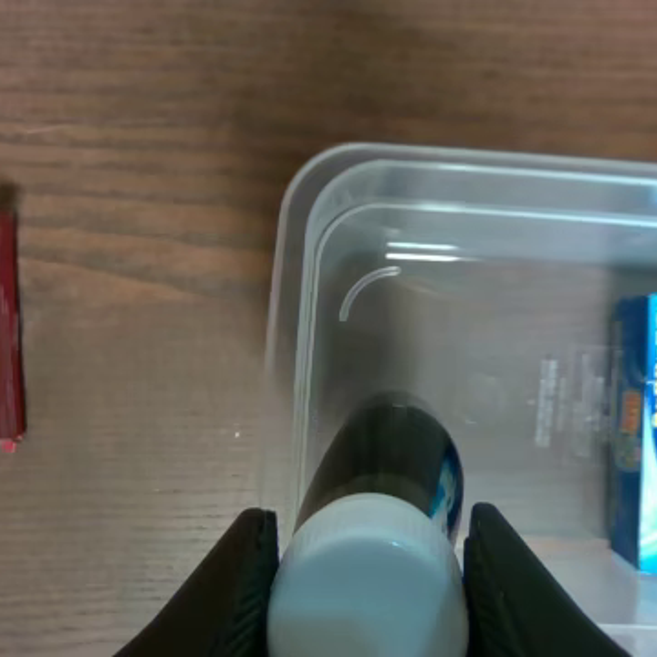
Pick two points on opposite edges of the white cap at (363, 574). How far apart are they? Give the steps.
Actual span ≈ 2.5 cm
Endpoints: (278, 574), (460, 574)
Span in the image = 460 − 278 = 182 px
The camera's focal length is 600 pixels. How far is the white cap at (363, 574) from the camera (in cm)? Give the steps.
Distance = focal length × actual span / span in the image = 600 × 2.5 / 182 = 8.2 cm
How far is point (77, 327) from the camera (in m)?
0.231
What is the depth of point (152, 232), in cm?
23.4
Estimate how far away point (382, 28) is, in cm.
24.2
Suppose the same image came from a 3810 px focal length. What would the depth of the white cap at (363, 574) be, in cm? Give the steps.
Distance = focal length × actual span / span in the image = 3810 × 2.5 / 182 = 52.3 cm
